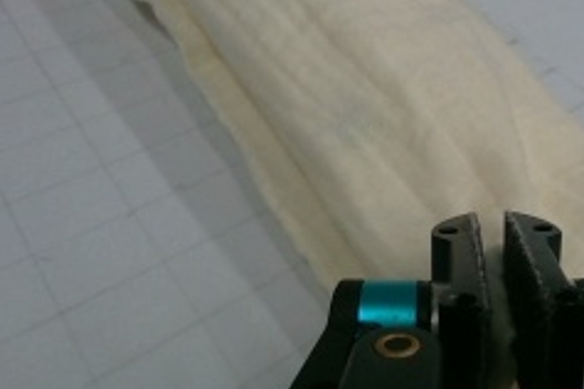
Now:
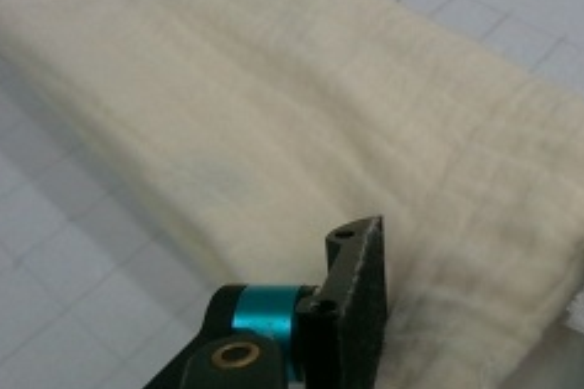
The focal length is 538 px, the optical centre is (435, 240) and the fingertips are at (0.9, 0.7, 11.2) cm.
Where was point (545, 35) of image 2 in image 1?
out of view
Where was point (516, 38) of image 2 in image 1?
out of view
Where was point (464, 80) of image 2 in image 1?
[546, 141]
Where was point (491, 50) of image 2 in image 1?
[579, 123]
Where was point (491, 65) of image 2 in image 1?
[574, 135]
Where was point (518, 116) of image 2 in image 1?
[573, 183]
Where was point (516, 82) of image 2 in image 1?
out of view
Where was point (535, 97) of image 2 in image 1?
out of view
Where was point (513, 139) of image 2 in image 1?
[559, 198]
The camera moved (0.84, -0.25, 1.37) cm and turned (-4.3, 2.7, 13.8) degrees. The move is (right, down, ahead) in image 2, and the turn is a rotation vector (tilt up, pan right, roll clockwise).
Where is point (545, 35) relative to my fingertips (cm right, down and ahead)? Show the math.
In image 1: out of view, so can't triangulate
Estimated depth ≈ 16.6 cm
Right of the camera = (x − centre x) × depth / focal length = (545 − 435) × 16.6 / 538 = 3.4 cm
Down from the camera = (y − centre y) × depth / focal length = (35 − 240) × 16.6 / 538 = -6.3 cm
Offset = (right, down, depth) − fingertips = (3.4, -6.3, 16.6) − (0.9, 0.7, 11.2) = (2.5, -7.0, 5.4) cm
If I closed now, would that point be between the fingertips? no
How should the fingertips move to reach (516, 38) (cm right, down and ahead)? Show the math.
In image 1: out of view, so can't triangulate
Estimated depth ≈ 16.5 cm
Right of the camera = (x − centre x) × depth / focal length = (516 − 435) × 16.5 / 538 = 2.5 cm
Down from the camera = (y − centre y) × depth / focal length = (38 − 240) × 16.5 / 538 = -6.2 cm
Offset = (right, down, depth) − fingertips = (2.5, -6.2, 16.5) − (0.9, 0.7, 11.2) = (1.6, -6.9, 5.3) cm
If I closed now, would that point be between the fingertips? no
